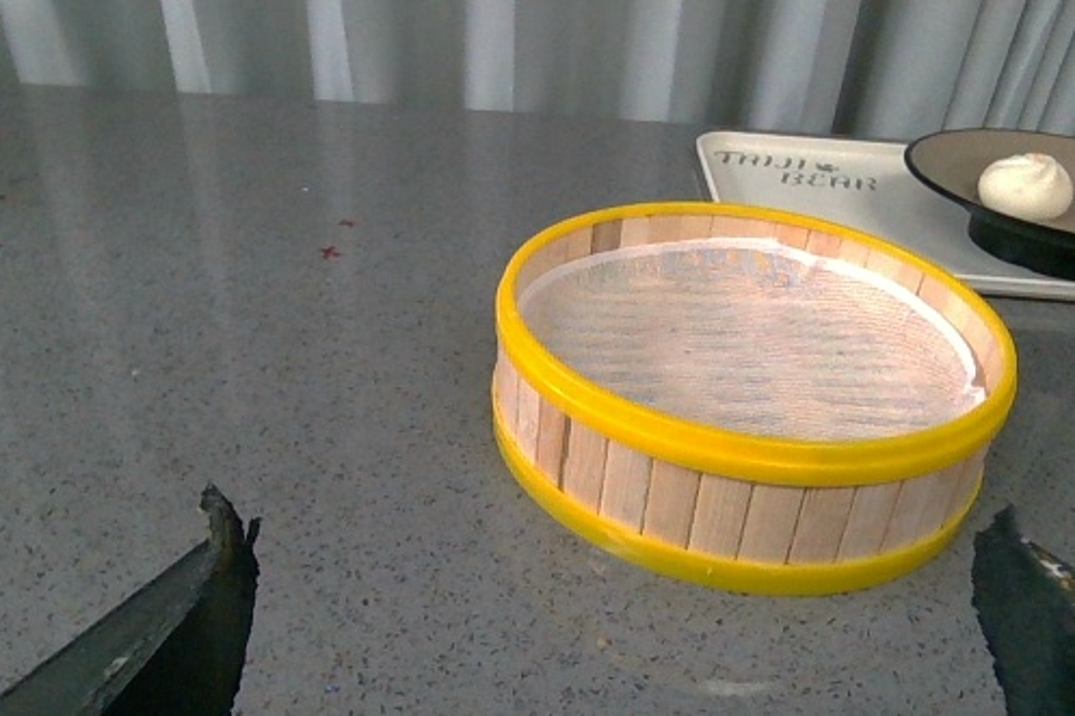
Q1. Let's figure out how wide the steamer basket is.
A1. Looks like 183 mm.

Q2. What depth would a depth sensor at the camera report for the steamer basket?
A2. Somewhere near 300 mm.

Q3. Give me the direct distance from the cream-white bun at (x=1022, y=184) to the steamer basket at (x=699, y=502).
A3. Close to 389 mm.

